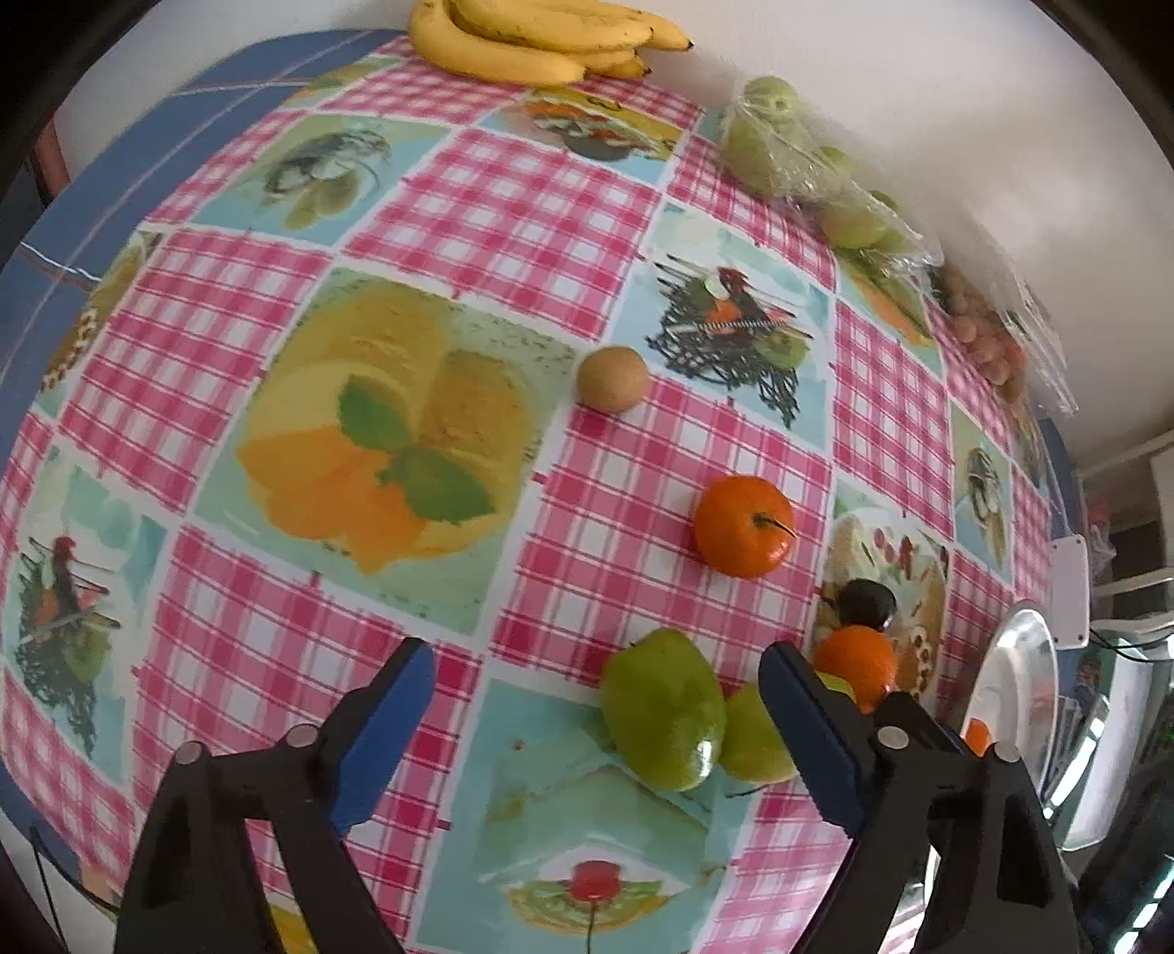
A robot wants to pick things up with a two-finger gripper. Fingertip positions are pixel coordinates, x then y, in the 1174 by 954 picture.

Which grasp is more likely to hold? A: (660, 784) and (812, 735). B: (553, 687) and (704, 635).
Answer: B

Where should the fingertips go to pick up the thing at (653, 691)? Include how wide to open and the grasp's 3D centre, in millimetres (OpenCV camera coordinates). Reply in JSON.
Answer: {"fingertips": [[573, 751], [717, 669]], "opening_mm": 58, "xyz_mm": [18, 65, 141]}

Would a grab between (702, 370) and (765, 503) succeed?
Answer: No

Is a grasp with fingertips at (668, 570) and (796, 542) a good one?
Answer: Yes

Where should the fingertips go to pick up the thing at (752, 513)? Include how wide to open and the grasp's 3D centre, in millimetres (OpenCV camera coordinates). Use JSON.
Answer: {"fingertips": [[705, 456], [754, 606]], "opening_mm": 59, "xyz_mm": [51, 6, 162]}

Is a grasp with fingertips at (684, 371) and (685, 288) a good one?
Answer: No

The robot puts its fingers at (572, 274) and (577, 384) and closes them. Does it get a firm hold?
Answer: No

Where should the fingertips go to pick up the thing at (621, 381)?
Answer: [[553, 355], [659, 425]]

